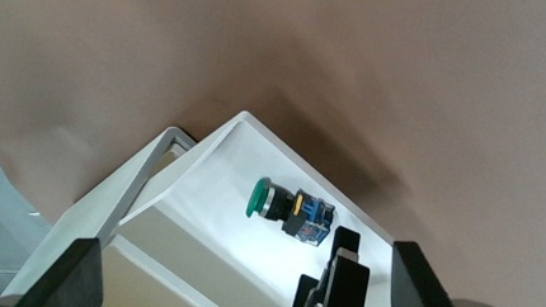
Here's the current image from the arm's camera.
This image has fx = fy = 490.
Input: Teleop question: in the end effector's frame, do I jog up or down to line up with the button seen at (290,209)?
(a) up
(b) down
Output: (b)
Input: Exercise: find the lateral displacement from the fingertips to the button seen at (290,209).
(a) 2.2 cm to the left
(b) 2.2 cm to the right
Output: (b)
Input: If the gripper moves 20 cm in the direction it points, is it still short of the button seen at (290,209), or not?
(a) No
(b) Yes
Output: (b)
